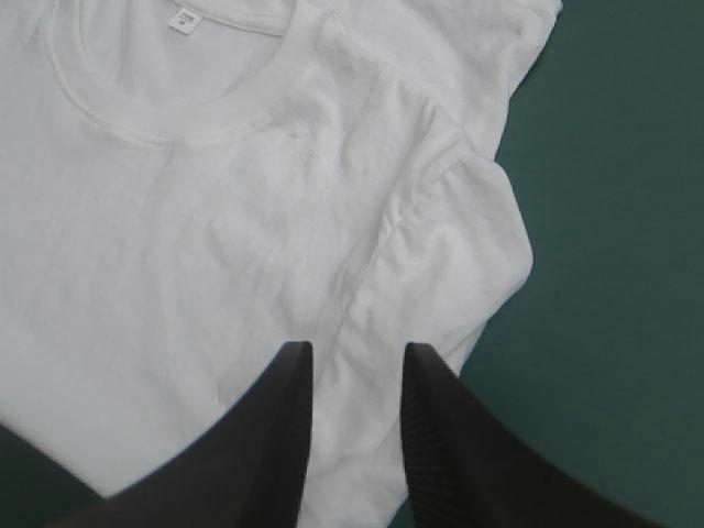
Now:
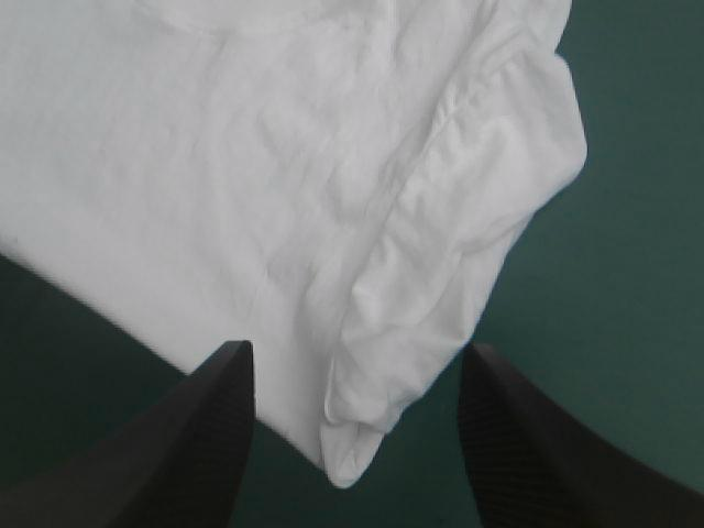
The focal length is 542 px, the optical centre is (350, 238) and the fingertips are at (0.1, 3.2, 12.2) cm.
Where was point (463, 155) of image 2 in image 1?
[411, 265]
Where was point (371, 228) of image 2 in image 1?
[323, 343]
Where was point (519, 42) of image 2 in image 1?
[458, 150]
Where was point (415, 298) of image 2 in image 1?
[369, 423]
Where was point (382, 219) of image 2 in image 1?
[333, 334]
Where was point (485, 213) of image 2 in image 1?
[436, 326]
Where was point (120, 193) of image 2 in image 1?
[66, 314]
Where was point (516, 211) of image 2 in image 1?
[467, 323]
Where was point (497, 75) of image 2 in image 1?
[438, 184]
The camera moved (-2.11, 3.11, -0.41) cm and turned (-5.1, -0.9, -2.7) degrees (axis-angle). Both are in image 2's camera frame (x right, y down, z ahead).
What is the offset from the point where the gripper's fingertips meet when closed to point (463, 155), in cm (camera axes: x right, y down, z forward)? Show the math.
In image 1: (411, 265)
Lens distortion: small
Corrected for the turn = (411, 265) rotated by (5.1, 0.9, 2.7) degrees = (419, 220)
Disparity in y = 220 − 155 = 65 px
Pixels from centre = 220 − 238 = -18 px
Depth = (focal length × move down − pixels from centre × move ahead) ÷ disparity = (542 × 3.11 − (-18) × (-0.41)) ÷ 65 = (1685.62 − 7.38) ÷ 65 = 1678.24 ÷ 65 = 25.8 cm
Right of the camera = (x − centre x) × depth ÷ focal length = (463 − 350) × 25.8 ÷ 542 = 5.4 cm
Down from the camera = (y − centre y) × depth ÷ focal length = (155 − 238) × 25.8 ÷ 542 = -4.0 cm
From the fingertips = (right, down, depth) − fingertips = (5.4, -4.0, 25.8) − (0.1, 3.2, 12.2) = (5.3, -7.2, 13.6) cm
Between the fingers? no
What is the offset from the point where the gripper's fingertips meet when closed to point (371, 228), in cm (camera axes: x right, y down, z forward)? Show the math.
In image 1: (323, 343)
Lens distortion: small
Corrected for the turn = (323, 343) rotated by (5.1, 0.9, 2.7) degrees = (328, 292)
Disparity in y = 292 − 228 = 64 px
Pixels from centre = 292 − 238 = 54 px
Depth = (focal length × move down − pixels from centre × move ahead) ÷ disparity = (542 × 3.11 − 54 × (-0.41)) ÷ 64 = (1685.62 − (-22.14)) ÷ 64 = 1707.76 ÷ 64 = 26.7 cm
Right of the camera = (x − centre x) × depth ÷ focal length = (371 − 350) × 26.7 ÷ 542 = 1.0 cm
Down from the camera = (y − centre y) × depth ÷ focal length = (228 − 238) × 26.7 ÷ 542 = -0.5 cm
From the fingertips = (right, down, depth) − fingertips = (1.0, -0.5, 26.7) − (0.1, 3.2, 12.2) = (0.9, -3.7, 14.5) cm
Between the fingers? no
